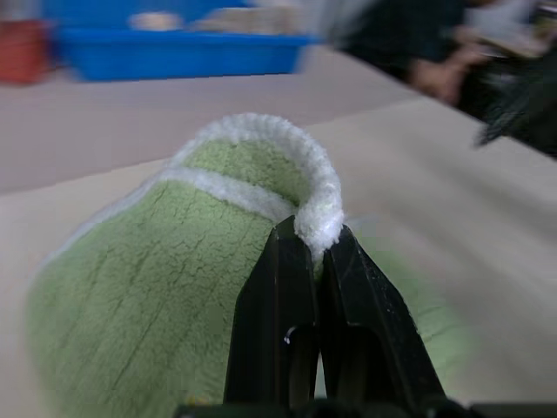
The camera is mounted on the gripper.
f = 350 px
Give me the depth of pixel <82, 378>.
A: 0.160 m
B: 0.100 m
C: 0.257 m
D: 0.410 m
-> B: 0.100 m
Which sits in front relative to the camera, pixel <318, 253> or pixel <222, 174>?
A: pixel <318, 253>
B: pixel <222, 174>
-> A: pixel <318, 253>
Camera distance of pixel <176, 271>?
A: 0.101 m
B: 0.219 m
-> A: 0.101 m
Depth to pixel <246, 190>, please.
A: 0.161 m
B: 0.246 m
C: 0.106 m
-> C: 0.106 m
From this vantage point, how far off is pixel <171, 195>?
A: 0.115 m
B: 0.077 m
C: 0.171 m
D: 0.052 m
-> A: 0.115 m
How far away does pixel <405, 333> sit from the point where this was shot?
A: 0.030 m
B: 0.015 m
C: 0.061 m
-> C: 0.061 m
